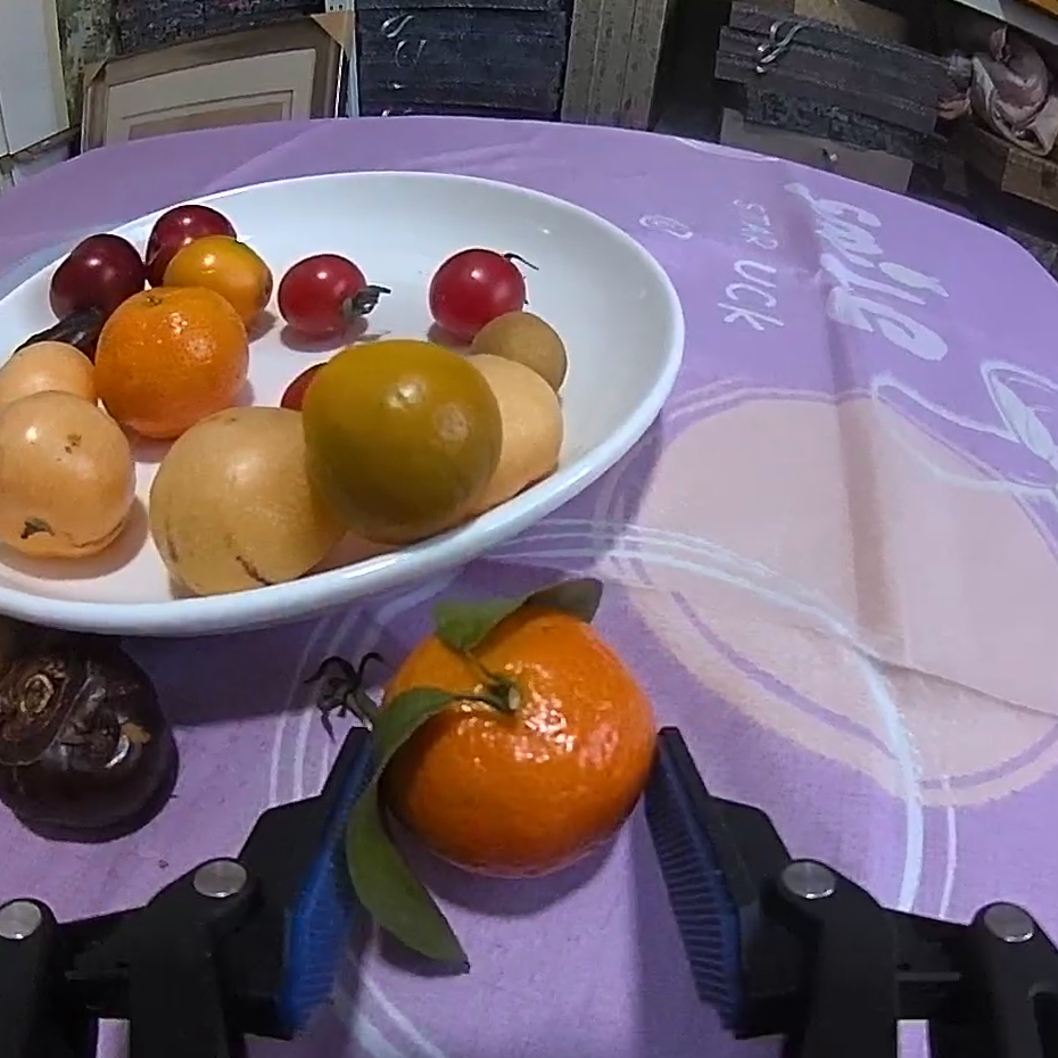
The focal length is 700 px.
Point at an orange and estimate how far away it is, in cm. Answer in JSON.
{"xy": [519, 792], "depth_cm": 9.4}
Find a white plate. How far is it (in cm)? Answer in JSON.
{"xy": [601, 289], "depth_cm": 22.3}
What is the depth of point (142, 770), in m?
0.117
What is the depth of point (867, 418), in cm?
22.1
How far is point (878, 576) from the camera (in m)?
0.173
